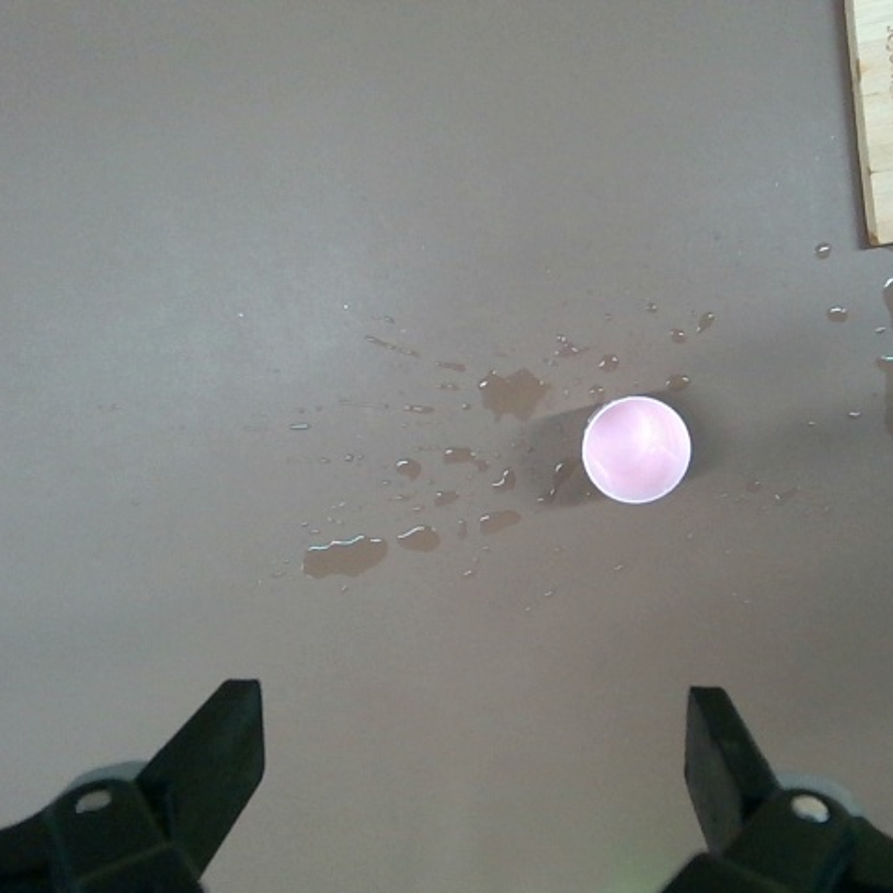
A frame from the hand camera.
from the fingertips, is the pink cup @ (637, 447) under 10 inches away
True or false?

false

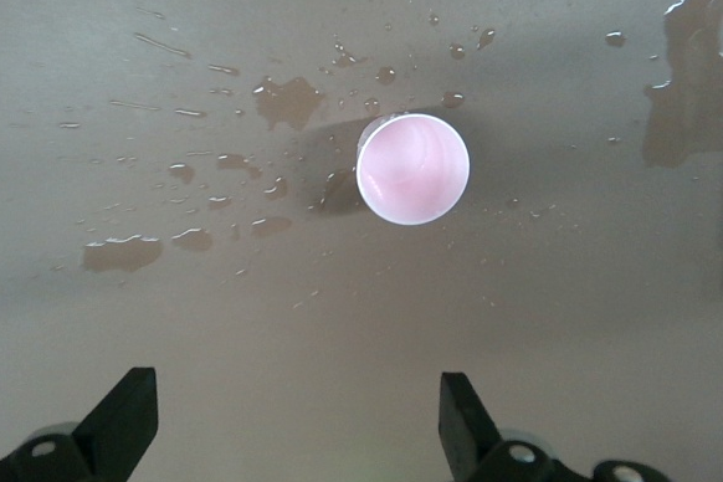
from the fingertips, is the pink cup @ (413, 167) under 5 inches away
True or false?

false

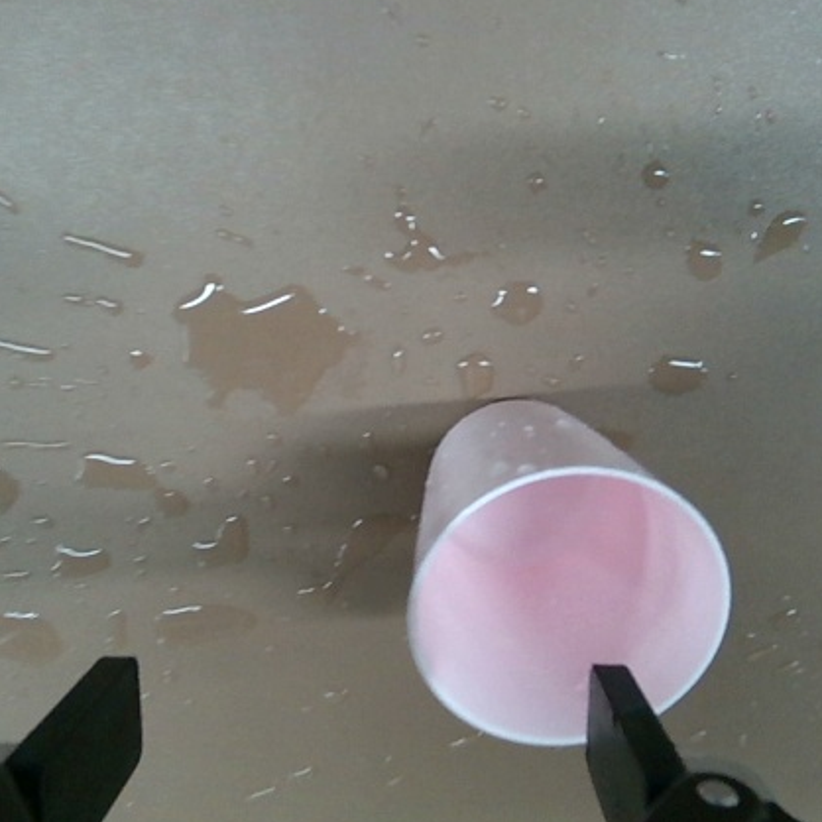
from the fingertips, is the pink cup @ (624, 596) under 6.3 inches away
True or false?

true

